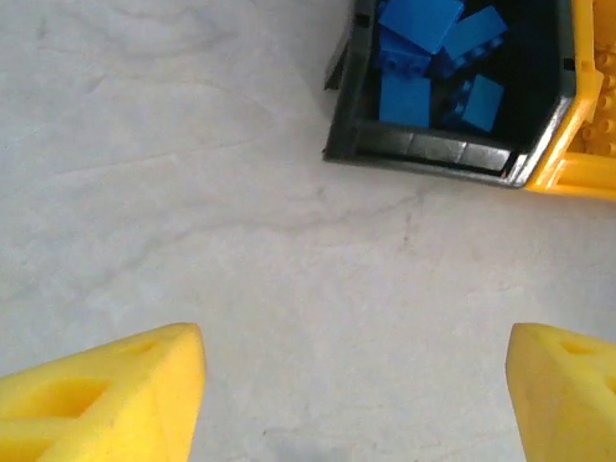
<question>Work out how far left or right the yellow bin at 607,187 is from the claw.</question>
<answer>Right by 6.1 inches</answer>
<question>How far are the tips of the gripper jaws from the black bin at 422,152?</question>
<answer>7.3 inches</answer>
<question>From where this photo was taken, how far away is the yellow bin at 607,187?</question>
<answer>11.5 inches</answer>
